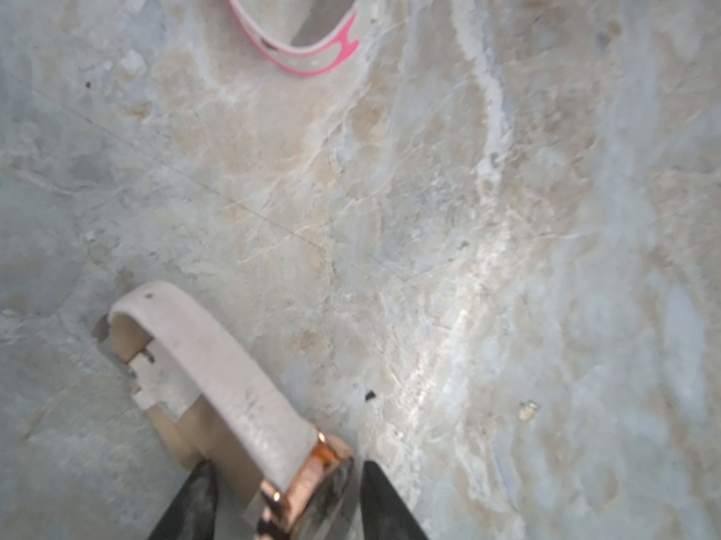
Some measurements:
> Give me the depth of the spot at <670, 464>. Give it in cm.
12.4 centimeters
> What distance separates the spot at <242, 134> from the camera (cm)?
9.4 centimeters
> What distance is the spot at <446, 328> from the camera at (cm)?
10.8 centimeters
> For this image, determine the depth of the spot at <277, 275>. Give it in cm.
9.7 centimeters
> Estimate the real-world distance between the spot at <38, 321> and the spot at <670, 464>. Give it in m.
0.178 meters
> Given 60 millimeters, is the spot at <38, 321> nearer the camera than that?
no
